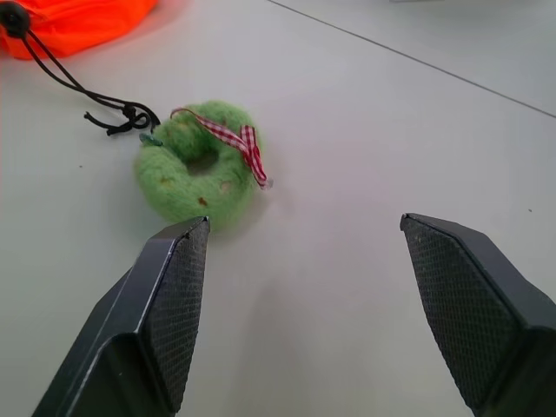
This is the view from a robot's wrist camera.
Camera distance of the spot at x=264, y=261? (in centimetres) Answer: 13.7cm
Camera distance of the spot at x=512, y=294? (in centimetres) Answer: 6.1cm
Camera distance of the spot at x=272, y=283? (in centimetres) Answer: 12.8cm
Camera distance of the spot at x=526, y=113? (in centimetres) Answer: 22.4cm
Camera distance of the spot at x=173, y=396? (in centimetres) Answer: 6.6cm
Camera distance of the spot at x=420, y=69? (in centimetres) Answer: 25.9cm
